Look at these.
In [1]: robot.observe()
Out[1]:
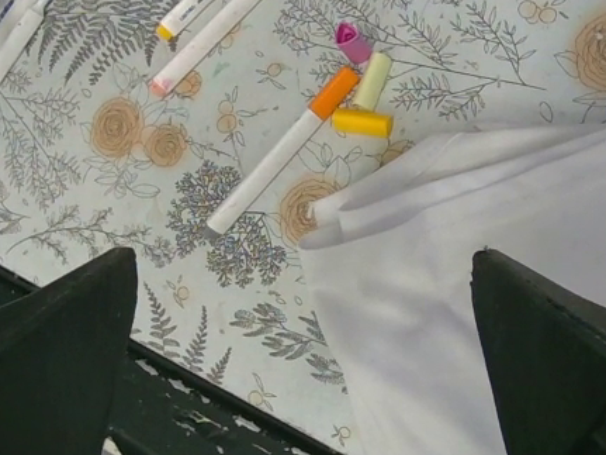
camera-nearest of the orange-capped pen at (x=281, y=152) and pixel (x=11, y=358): pixel (x=11, y=358)
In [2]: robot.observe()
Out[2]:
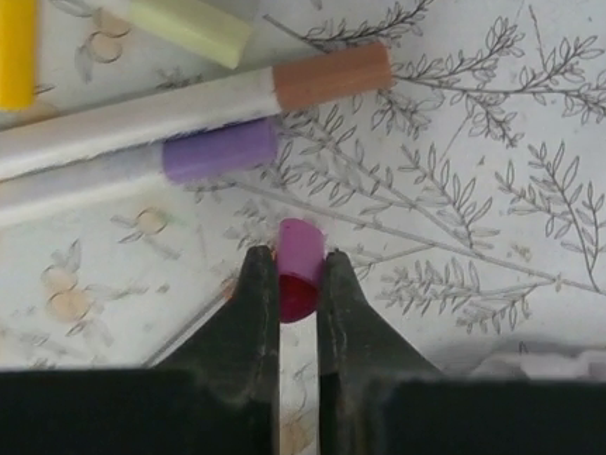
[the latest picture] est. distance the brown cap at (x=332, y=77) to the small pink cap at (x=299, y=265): 5.4 cm
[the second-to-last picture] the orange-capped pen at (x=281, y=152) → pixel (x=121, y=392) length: 17.0 cm
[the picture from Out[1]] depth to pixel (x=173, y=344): 35.7 cm
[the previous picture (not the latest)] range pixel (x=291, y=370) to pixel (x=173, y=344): 7.4 cm
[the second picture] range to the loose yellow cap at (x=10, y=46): 15.5 cm
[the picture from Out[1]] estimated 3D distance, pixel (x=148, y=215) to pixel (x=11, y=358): 28.8 cm
